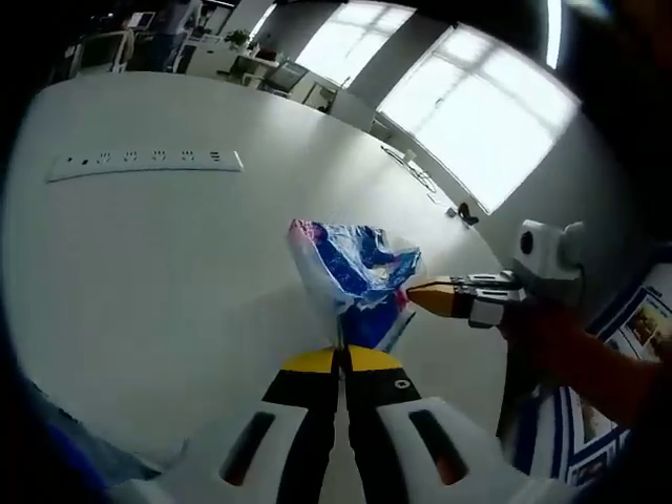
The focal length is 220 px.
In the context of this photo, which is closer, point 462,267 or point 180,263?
point 180,263

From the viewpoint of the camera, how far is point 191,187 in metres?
0.20

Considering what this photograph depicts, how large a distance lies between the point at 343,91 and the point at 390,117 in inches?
59.29

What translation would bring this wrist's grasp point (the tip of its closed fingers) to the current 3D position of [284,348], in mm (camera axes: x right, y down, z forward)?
(-44, 27, 35)

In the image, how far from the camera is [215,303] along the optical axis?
0.484 feet

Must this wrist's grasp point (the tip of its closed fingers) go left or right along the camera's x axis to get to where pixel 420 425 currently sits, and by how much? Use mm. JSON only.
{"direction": "right", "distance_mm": 26}

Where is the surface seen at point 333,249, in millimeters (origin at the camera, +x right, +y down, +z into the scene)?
(-6, -1, 148)

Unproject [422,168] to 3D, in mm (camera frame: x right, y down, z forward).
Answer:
(851, -866, 2134)

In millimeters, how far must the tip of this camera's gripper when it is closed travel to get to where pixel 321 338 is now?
70

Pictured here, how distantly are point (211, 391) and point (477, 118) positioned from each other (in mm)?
2607

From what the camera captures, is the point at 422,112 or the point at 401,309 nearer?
the point at 401,309

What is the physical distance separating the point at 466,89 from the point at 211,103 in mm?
2519

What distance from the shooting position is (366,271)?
15.6 cm

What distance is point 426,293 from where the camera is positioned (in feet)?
0.66

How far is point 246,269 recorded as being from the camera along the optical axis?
186mm

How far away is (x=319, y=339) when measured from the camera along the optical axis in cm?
18.5

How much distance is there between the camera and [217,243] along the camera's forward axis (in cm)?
18.3

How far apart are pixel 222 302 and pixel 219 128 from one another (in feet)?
1.09

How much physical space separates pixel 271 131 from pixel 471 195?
2047 millimetres

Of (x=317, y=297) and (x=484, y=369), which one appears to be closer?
(x=317, y=297)

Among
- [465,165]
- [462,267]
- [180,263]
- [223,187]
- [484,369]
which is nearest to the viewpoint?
[180,263]

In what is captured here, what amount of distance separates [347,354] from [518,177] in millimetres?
2346

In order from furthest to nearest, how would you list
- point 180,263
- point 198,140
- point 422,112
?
1. point 422,112
2. point 198,140
3. point 180,263

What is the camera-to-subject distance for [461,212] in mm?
1358

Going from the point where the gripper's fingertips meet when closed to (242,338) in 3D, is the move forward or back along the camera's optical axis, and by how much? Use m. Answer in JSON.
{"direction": "forward", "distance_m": 0.019}

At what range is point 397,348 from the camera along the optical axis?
0.23 meters

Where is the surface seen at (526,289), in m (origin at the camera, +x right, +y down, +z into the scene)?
(0.194, 0.041, 0.171)
